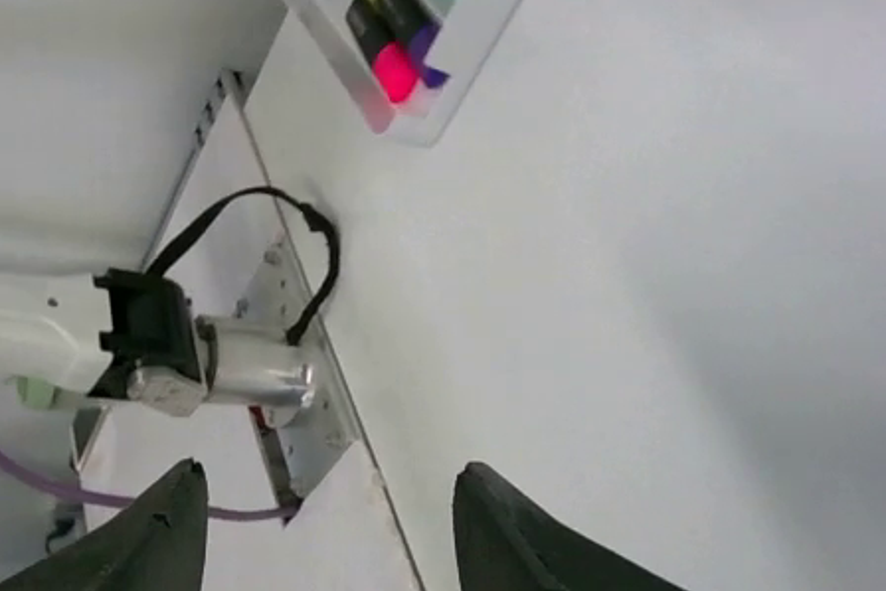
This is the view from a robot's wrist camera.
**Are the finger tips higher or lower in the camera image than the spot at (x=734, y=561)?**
higher

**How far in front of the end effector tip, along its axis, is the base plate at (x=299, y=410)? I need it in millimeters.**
280 mm

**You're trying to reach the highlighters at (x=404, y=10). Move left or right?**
right

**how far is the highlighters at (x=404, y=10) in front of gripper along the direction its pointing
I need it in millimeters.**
417 mm

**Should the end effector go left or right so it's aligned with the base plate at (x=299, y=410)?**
left

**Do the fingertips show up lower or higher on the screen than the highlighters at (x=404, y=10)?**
lower

